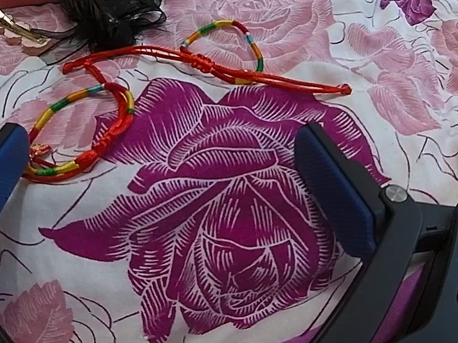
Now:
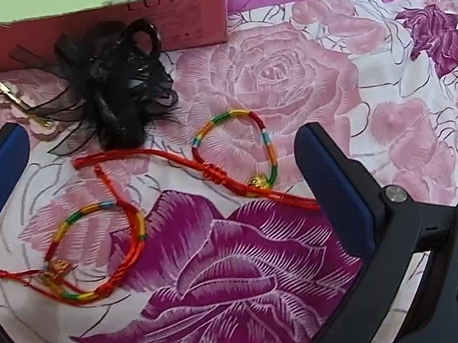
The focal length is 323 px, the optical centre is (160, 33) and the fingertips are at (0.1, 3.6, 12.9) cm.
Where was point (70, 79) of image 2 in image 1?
out of view
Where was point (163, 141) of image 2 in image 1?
[152, 45]
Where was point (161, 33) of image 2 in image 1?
out of view
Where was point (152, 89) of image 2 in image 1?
[144, 5]
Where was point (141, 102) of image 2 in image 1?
[132, 20]
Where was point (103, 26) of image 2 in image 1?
out of view
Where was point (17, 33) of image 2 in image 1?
out of view
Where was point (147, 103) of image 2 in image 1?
[138, 20]
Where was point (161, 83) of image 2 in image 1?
out of view
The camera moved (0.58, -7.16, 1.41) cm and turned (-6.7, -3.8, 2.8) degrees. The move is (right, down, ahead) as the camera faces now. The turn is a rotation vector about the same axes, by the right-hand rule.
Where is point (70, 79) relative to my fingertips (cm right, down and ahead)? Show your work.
In image 1: out of view, so can't triangulate
Depth by eye ~ 18.2 cm
Right of the camera ~ -5.3 cm
Down from the camera ~ 2.7 cm
From the fingertips = (right, down, depth) - fingertips = (-5.3, 2.7, 18.2) - (0.1, 3.6, 12.9) = (-5.4, -0.9, 5.3) cm
Would closing now pinch that exact spot? no
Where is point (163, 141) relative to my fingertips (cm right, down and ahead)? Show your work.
In image 1: (152, 45)
Lens distortion: small
Corrected for the turn = (152, 45) rotated by (6.7, 3.8, -2.8) degrees = (173, 7)
Shift in y = 7 - 141 = -134 px
Pixels from centre = 7 - 33 = -26 px
Depth = (focal length * move down - pixels from centre * move ahead) / shift = (323 * (-7.16) - (-26) * 1.41) / (-134) = (-2312.68 - (-36.66)) / (-134) = -2276.02 / (-134) = 17.0 cm
Right of the camera ~ 0.2 cm
Down from the camera ~ 5.8 cm
From the fingertips = (right, down, depth) - fingertips = (0.2, 5.8, 17.0) - (0.1, 3.6, 12.9) = (0.1, 2.2, 4.1) cm
Would closing now pinch that exact spot? no
